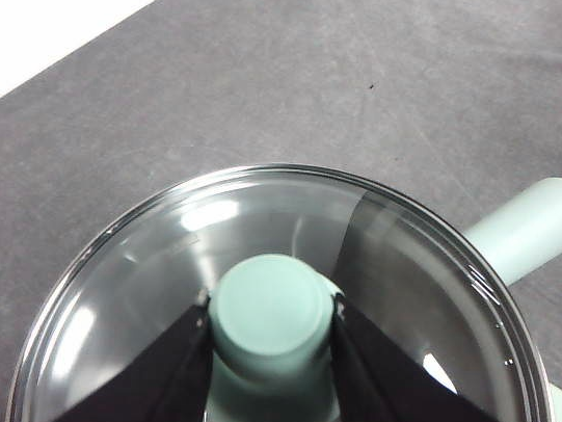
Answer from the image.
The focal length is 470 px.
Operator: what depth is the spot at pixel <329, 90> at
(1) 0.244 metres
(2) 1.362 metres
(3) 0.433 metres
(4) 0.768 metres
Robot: (3)
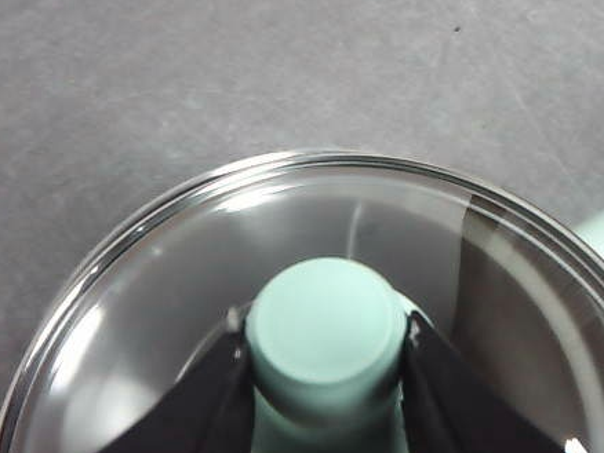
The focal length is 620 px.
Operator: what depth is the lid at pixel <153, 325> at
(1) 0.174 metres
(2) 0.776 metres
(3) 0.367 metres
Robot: (1)
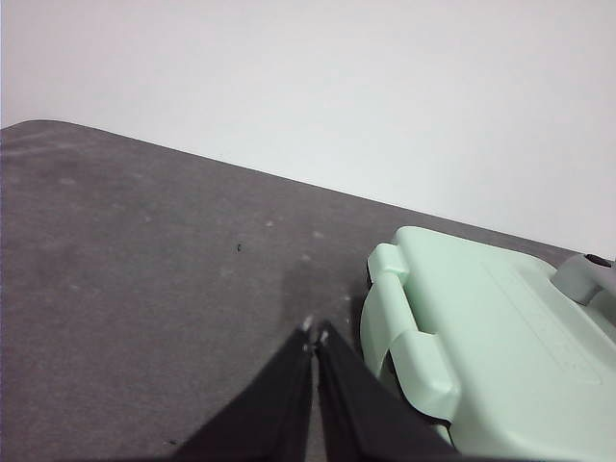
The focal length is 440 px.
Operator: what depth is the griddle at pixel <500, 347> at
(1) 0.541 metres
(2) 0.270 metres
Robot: (2)
